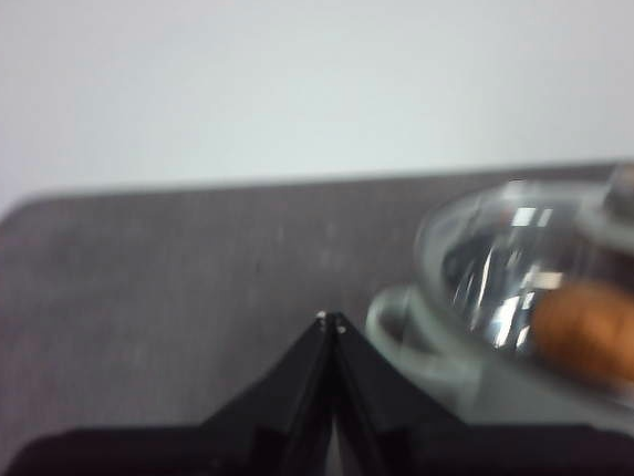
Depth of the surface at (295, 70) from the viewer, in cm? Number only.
73.5
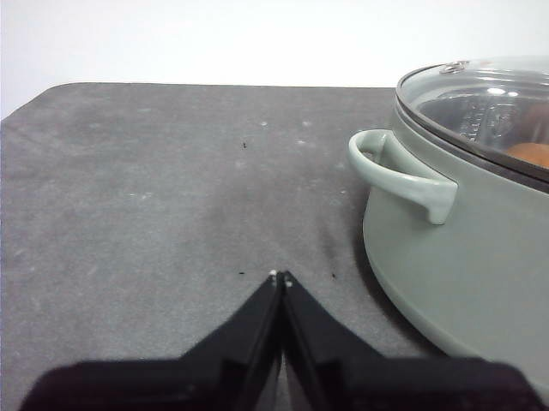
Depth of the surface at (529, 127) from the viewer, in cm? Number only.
33.4
